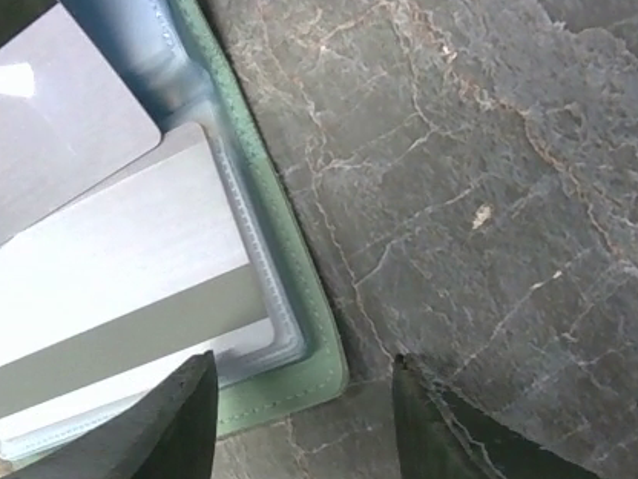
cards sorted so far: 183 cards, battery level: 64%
How far is the pocketed card @ <111, 306> from where the picture was taken (centimetres)?
15.7 centimetres.

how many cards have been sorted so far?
183 cards have been sorted so far.

What's the depth of the point @ <615, 151> in this frame (centimetres)?
That's 13.8 centimetres.

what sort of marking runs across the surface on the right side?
thin pale and brownish veins

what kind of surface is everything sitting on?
it's a dark grey stone-looking surface.

Has point <543, 11> got more than 10 centimetres of space between it and the camera?
Yes

Give me the range from the camera to the open holder @ <315, 350>. Give it in centimetres.
It's about 15.8 centimetres away.

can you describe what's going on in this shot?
a green-edged holder with a clear plastic pocket lies on a grey stone-like surface, with a white card that has a grey stripe tucked in it. another plain pale card overlaps it at the upper left. two dark gripper fingers poke in from the bottom of the frame.

